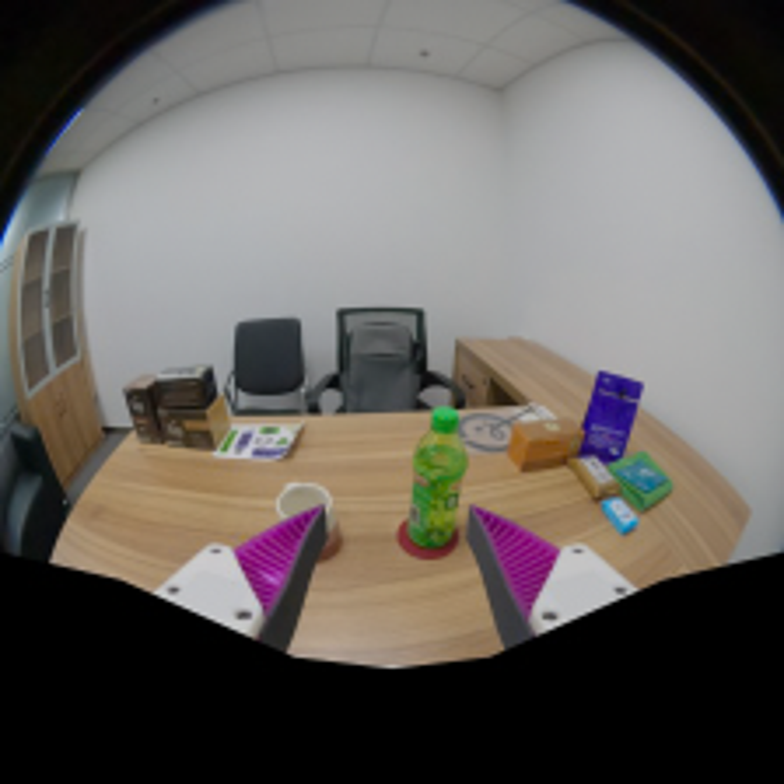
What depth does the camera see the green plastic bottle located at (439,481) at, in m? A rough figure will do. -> Maybe 0.33 m.
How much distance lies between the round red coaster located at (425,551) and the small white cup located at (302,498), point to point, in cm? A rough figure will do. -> It comes to 18 cm.
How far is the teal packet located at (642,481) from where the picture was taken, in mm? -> Roughly 426 mm from the viewpoint.
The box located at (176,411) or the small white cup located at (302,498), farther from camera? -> the box
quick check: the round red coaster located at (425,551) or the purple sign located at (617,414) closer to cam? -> The closer one is the round red coaster.
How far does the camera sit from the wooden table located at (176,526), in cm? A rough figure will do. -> About 36 cm from the camera.
